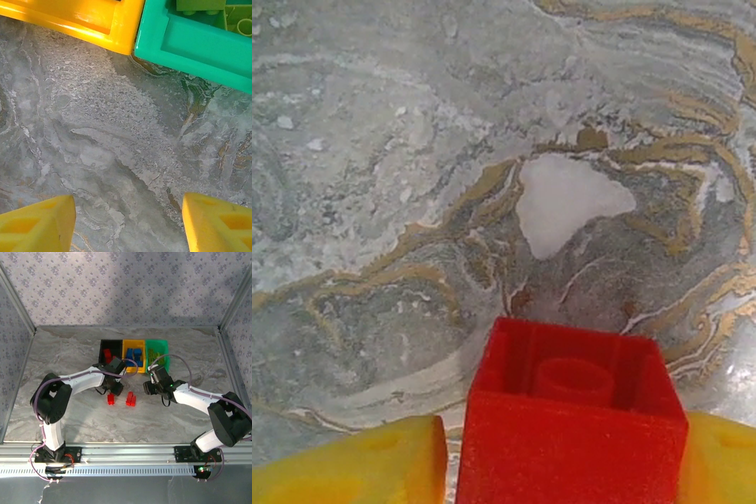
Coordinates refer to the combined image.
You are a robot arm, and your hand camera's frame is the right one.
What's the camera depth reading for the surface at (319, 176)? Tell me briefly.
Roughly 4.2 inches.
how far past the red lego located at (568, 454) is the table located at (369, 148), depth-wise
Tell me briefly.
That's about 1.0 inches.
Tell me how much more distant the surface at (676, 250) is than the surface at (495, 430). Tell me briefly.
The surface at (676, 250) is farther by 0.9 inches.
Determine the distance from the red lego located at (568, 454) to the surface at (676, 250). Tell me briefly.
Just about 1.7 inches.
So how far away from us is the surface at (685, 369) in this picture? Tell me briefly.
The depth is 4.3 inches.
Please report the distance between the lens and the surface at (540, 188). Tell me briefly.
That's 4.1 inches.
